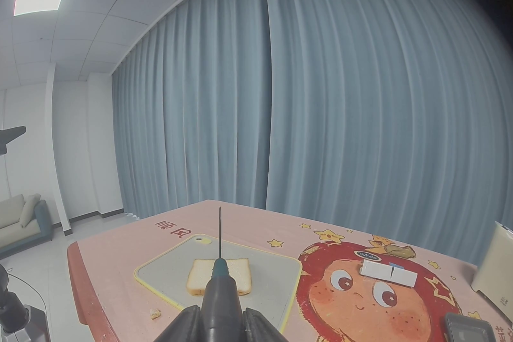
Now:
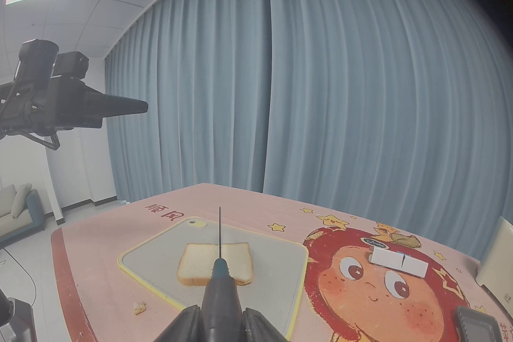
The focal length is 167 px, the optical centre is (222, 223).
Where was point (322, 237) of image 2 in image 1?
[317, 252]
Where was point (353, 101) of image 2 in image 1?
[351, 116]
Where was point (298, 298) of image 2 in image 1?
[289, 306]
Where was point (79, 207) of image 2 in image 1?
[86, 218]
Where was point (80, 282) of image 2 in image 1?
[101, 292]
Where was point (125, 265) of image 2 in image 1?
[140, 277]
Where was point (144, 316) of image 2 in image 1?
[159, 321]
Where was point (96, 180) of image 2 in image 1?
[103, 193]
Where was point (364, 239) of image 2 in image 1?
[358, 252]
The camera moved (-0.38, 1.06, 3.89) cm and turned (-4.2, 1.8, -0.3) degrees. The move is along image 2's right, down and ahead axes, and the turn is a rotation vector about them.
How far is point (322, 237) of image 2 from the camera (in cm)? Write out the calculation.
Match in image 1: (317, 252)
Lens distortion: too large to triangulate
Depth by eye ≈ 29.9 cm
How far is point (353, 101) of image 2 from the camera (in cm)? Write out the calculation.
Match in image 1: (351, 116)
Lens distortion: too large to triangulate
Depth by eye ≈ 58.2 cm
